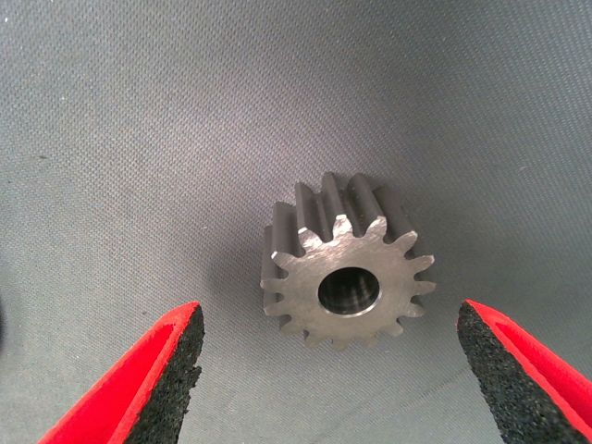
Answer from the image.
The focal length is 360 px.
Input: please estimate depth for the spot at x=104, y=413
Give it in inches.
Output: approximately 2.4in
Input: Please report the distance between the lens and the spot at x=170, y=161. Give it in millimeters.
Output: approximately 91mm
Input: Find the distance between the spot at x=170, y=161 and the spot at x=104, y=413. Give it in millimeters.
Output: approximately 58mm
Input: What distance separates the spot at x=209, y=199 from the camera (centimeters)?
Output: approximately 9.7cm
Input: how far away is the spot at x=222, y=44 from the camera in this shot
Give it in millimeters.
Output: approximately 78mm
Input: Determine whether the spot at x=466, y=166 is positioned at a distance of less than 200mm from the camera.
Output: yes
